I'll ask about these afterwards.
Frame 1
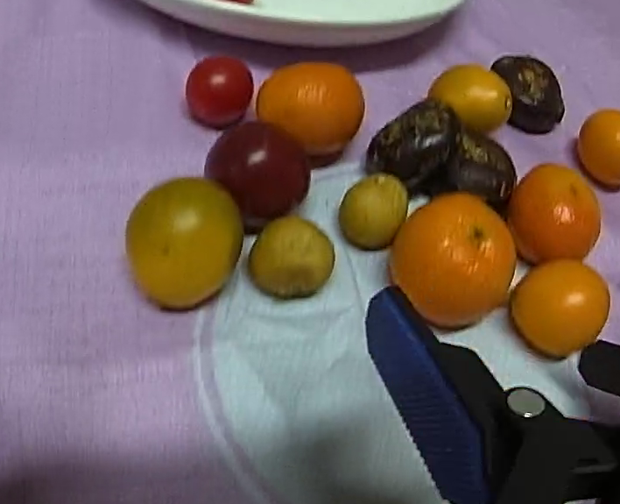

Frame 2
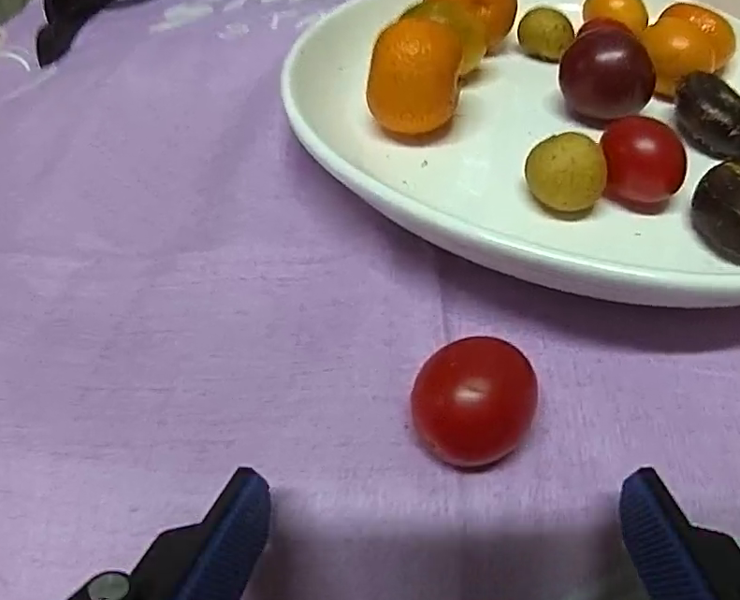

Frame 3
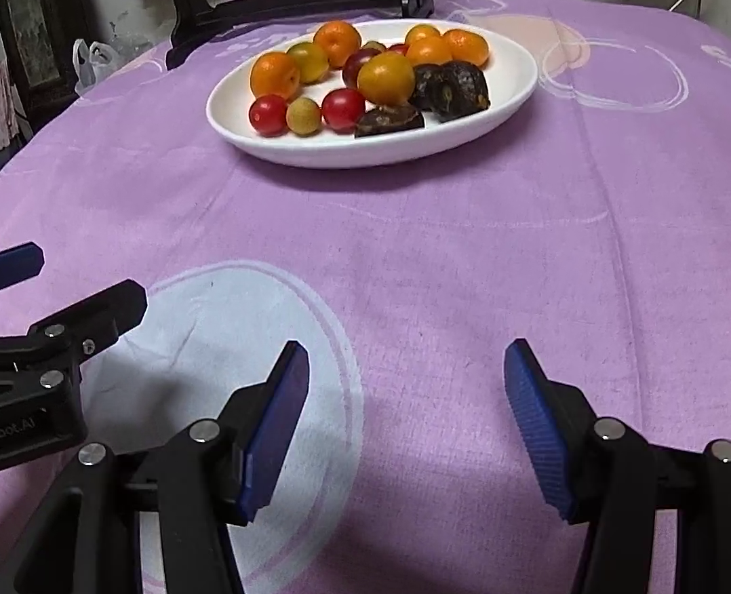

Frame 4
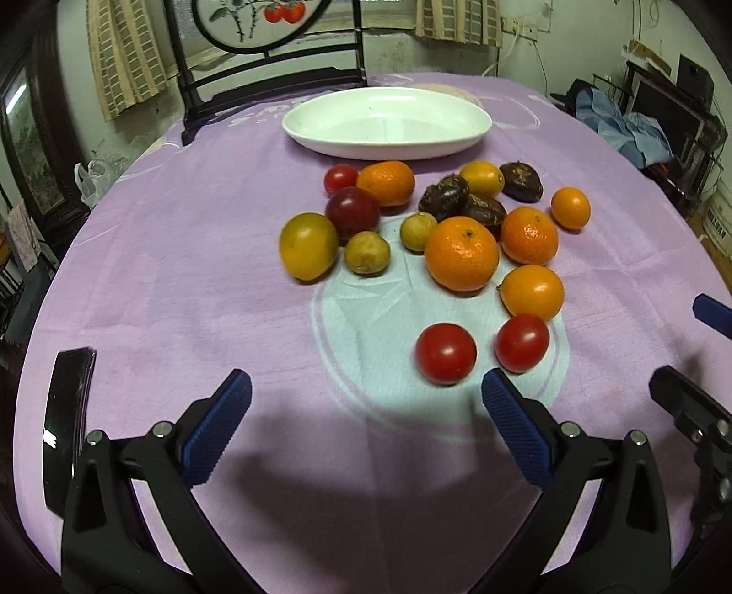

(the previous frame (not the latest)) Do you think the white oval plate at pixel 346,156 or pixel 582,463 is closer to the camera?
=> pixel 582,463
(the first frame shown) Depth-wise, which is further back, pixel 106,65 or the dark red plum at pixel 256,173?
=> pixel 106,65
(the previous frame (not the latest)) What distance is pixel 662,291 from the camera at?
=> approx. 6.2 inches
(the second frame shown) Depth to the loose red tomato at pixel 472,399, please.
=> approx. 4.8 inches
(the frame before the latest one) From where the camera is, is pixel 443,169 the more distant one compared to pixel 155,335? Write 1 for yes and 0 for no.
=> 1
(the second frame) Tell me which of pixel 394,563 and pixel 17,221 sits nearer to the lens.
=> pixel 394,563
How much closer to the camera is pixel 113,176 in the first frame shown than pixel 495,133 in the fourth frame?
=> 4.4 inches
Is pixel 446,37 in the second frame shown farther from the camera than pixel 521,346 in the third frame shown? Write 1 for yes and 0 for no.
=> 1
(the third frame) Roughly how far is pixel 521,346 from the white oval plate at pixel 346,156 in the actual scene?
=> approx. 5.7 inches
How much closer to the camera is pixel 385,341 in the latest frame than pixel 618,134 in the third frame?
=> 3.2 inches
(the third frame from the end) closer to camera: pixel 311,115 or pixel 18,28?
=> pixel 311,115
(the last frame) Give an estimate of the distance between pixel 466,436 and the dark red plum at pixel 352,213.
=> approx. 5.8 inches
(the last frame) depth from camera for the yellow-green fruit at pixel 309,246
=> approx. 6.3 inches
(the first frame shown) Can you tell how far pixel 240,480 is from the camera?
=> approx. 5.9 inches
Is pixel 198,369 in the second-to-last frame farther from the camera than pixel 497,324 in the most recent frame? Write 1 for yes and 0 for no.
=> 1
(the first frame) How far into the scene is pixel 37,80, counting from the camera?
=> approx. 8.7 inches
